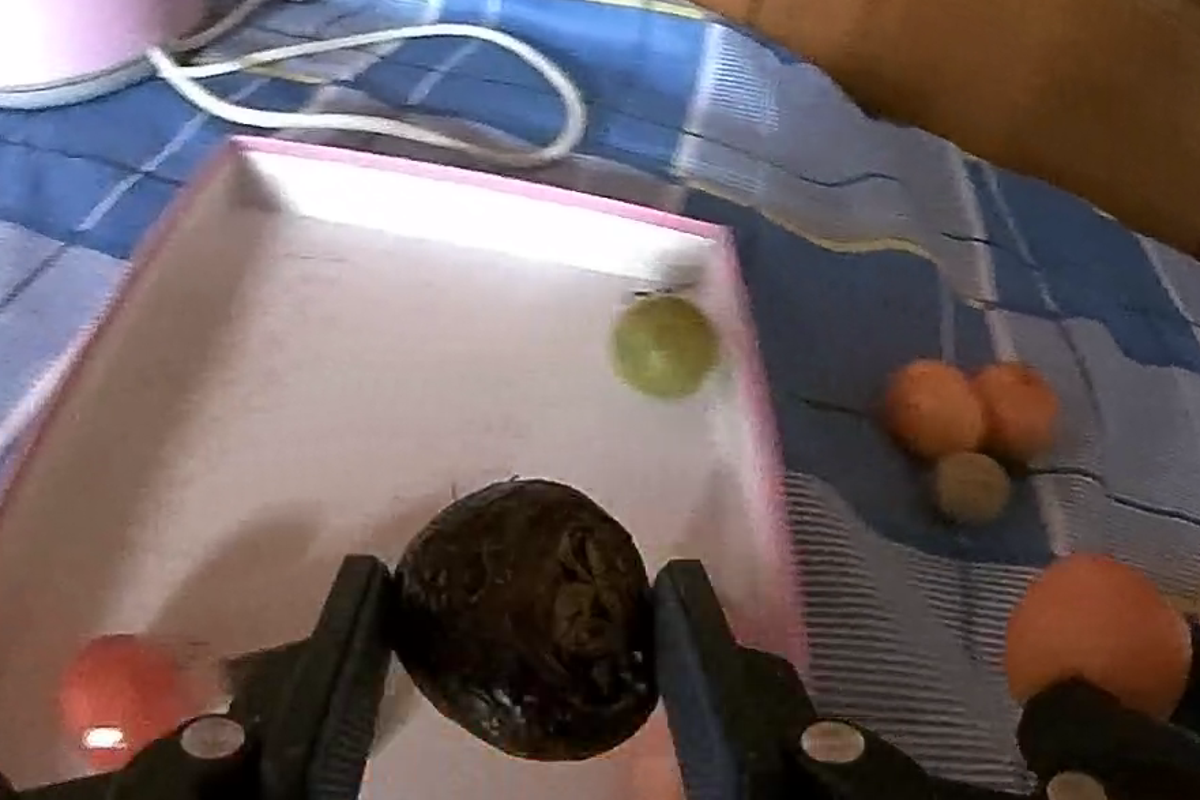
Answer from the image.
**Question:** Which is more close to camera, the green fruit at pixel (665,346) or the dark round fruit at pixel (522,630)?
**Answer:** Going with the dark round fruit.

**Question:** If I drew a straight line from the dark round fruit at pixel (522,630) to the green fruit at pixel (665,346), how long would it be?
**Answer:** Somewhere around 15.9cm.

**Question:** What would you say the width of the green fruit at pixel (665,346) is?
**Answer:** My estimate is 3.4cm.

